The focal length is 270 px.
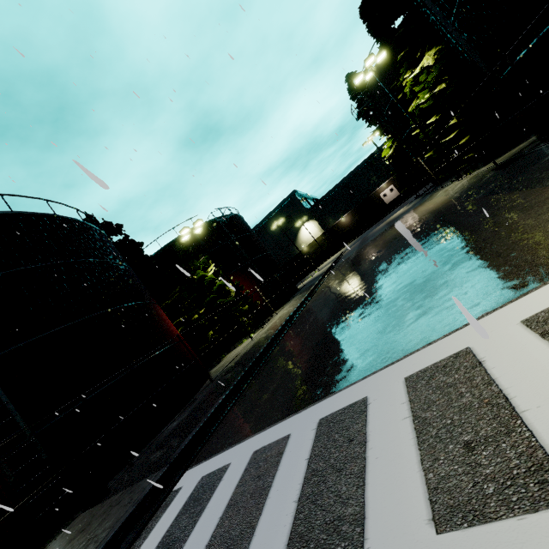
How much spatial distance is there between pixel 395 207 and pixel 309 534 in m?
57.1

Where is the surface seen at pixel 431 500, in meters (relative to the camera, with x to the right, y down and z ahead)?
(1.14, 1.65, 2.00)

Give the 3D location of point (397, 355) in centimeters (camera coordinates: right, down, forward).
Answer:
(185, 122, 413)

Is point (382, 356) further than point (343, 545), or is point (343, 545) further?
point (382, 356)

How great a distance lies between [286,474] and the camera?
3.42 m

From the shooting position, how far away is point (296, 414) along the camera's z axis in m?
4.70

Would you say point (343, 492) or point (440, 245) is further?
point (440, 245)

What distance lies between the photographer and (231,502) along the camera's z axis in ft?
12.2

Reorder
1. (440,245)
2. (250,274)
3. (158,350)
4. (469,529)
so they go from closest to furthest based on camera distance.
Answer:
(469,529)
(440,245)
(158,350)
(250,274)

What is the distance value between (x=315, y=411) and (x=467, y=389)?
2343 mm

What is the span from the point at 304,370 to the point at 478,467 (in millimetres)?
4654

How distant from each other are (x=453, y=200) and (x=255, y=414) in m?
13.9

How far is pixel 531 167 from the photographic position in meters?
8.16

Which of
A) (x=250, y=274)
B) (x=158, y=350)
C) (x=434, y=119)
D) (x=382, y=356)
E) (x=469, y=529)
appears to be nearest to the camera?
(x=469, y=529)

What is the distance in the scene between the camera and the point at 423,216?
52.6ft

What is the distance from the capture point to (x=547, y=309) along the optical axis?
2.88 metres

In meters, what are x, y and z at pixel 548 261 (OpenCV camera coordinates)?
(3.61, -0.18, 3.62)

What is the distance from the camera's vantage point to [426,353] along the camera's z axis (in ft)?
12.0

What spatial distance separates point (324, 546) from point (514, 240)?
17.9ft

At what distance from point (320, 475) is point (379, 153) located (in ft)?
190

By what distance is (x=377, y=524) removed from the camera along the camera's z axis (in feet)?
6.94

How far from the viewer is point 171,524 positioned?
432 cm

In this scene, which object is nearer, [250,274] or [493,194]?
[493,194]
